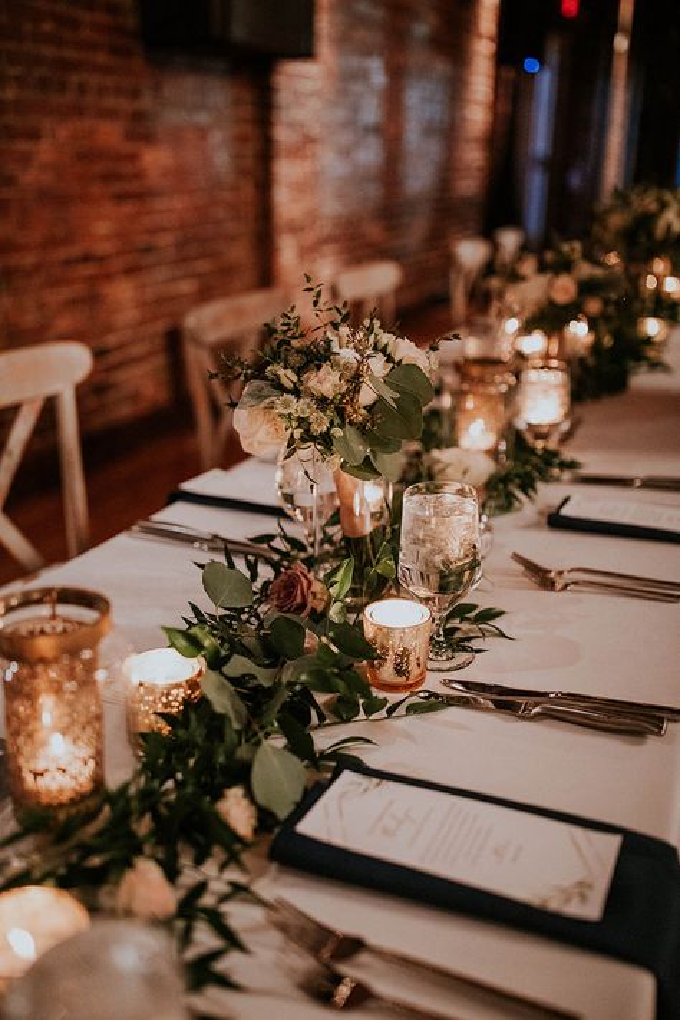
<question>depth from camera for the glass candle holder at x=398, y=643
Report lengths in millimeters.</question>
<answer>1175 mm.</answer>
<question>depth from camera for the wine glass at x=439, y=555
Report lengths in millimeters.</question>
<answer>1225 mm.</answer>
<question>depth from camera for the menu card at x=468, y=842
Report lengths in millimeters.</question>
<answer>1003 mm.</answer>
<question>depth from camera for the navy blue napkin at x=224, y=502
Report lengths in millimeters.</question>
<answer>1630 mm.</answer>
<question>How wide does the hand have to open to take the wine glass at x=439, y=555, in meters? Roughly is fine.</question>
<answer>0.07 m.</answer>
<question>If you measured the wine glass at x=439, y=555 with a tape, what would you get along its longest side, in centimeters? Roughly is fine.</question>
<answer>15 cm.</answer>
